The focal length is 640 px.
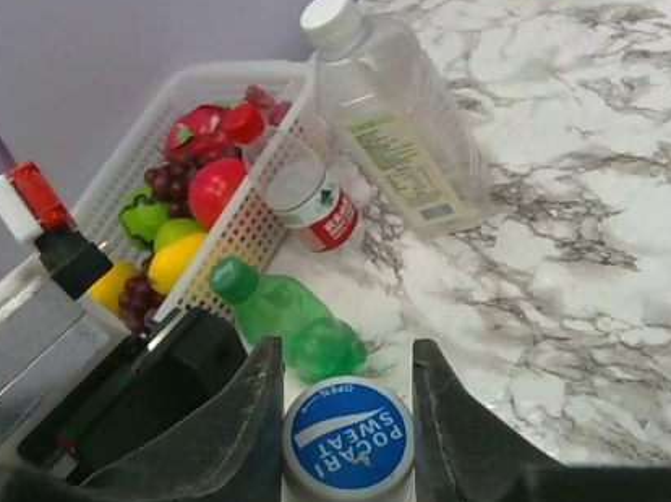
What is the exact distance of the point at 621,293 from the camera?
45.4 centimetres

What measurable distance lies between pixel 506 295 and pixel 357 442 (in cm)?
40.2

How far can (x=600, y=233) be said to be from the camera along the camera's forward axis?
0.49 m

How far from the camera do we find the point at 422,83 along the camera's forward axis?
0.47 m

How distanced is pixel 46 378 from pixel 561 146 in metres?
0.50

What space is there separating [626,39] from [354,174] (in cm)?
30.0

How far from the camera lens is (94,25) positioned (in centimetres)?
73.5

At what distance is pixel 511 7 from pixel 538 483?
2.470ft

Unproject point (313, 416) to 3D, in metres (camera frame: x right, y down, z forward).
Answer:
(-0.004, 0.034, 0.130)

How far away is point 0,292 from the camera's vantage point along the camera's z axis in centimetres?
16.1

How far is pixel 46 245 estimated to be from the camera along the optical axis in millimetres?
170

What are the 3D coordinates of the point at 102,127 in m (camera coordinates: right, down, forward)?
(-0.274, -0.146, 0.777)

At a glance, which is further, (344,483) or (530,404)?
(530,404)

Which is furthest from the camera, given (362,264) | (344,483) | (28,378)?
(362,264)

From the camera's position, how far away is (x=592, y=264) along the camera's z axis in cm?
48.0

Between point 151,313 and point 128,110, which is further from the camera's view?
point 128,110

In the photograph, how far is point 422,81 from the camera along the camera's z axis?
0.47 m

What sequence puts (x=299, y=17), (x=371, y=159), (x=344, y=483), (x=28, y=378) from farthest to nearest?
(x=299, y=17) > (x=371, y=159) > (x=28, y=378) > (x=344, y=483)

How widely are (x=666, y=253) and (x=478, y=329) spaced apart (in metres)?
0.15

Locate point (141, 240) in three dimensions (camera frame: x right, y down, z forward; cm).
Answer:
(-21.4, -1.1, 72.5)

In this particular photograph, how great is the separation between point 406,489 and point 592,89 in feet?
1.77

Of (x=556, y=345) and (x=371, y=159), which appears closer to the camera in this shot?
(x=556, y=345)

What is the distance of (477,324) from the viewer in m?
0.51
